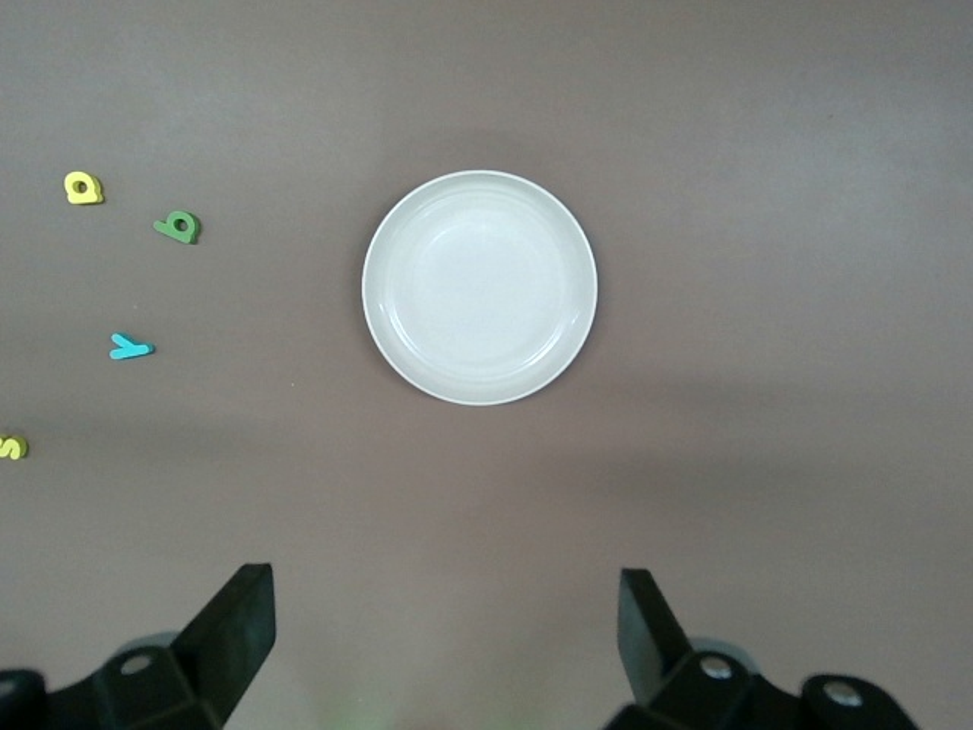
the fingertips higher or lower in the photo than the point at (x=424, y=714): higher
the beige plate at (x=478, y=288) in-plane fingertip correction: right by 0cm / up by 9cm
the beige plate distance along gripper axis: 36cm
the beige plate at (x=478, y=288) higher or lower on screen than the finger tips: higher
